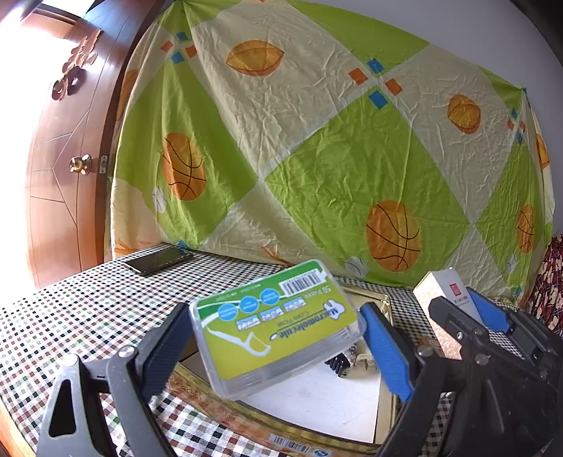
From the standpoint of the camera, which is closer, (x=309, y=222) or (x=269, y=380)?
(x=269, y=380)

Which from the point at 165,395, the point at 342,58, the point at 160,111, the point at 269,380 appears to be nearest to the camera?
the point at 269,380

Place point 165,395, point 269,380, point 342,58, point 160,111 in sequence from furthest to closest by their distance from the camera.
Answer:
point 160,111 → point 342,58 → point 165,395 → point 269,380

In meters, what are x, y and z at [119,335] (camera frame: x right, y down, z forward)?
(-0.193, 0.124, 0.194)

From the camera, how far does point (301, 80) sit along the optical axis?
0.430m

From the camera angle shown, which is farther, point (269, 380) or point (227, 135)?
point (227, 135)

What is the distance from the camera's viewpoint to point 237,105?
0.450 m

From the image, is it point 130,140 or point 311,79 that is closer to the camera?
point 311,79

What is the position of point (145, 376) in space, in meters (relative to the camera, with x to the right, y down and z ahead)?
(-0.048, 0.052, 0.056)

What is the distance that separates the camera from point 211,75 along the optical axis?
441mm

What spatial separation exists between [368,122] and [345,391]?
49.0 centimetres

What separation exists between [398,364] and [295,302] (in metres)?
0.056

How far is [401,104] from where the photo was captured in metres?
0.416

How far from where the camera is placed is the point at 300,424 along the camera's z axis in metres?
0.133

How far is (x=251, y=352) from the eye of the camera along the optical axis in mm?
85

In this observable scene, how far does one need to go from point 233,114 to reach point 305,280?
0.464m

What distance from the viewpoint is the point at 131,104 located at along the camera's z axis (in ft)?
1.452

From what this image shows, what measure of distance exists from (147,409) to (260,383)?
0.163 ft

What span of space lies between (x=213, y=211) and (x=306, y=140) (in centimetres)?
26.3

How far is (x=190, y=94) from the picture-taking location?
0.458 metres

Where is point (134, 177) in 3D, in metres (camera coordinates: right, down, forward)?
(-0.398, -0.147, 0.507)

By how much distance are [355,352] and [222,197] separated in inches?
16.54

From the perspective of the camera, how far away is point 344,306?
0.102 m
